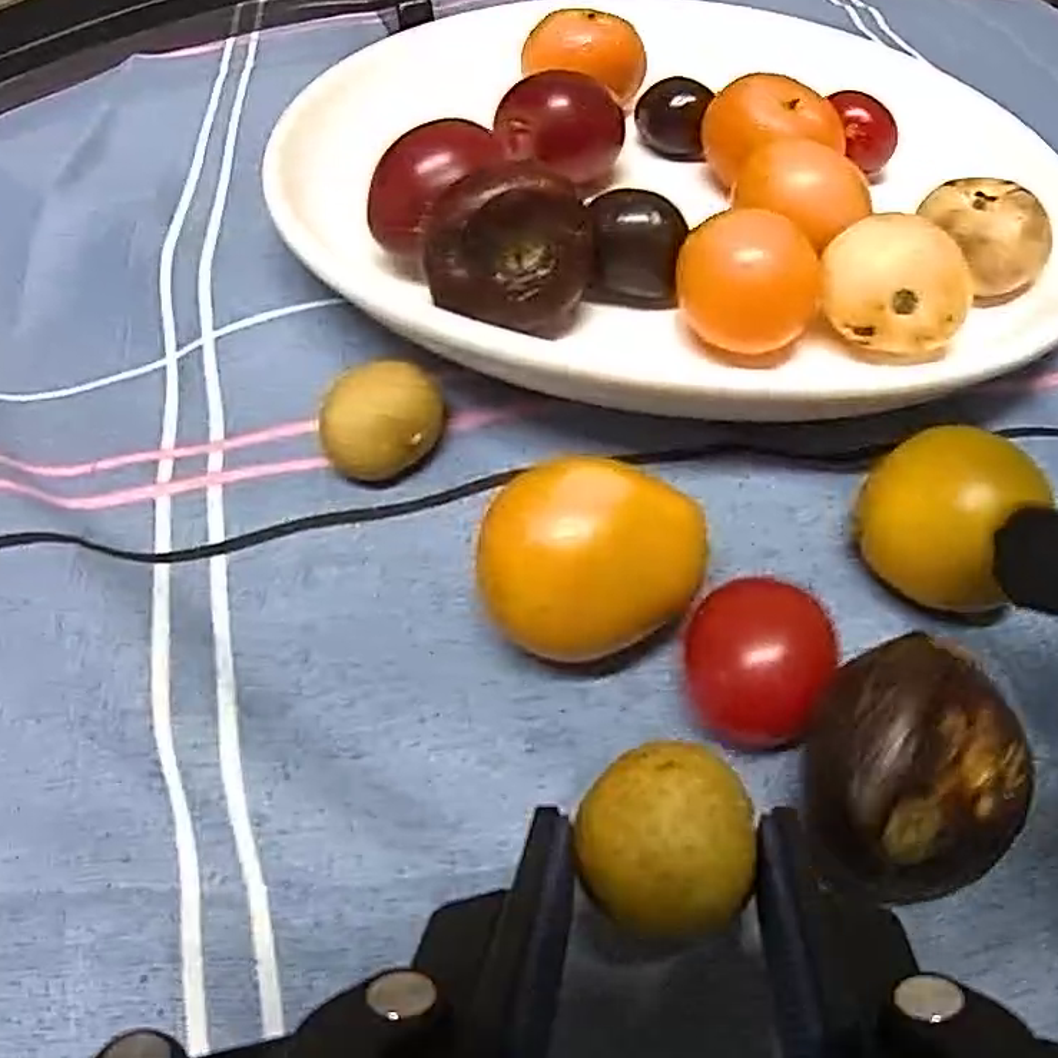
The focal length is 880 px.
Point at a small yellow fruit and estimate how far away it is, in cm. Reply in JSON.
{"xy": [663, 832], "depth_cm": 11.0}
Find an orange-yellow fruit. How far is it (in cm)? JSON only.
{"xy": [583, 551], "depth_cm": 14.6}
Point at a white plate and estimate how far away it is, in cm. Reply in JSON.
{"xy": [327, 166], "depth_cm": 22.8}
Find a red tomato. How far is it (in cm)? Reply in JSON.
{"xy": [759, 656], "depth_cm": 14.8}
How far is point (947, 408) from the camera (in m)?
0.21
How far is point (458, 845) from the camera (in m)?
0.14
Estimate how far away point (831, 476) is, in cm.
19.6
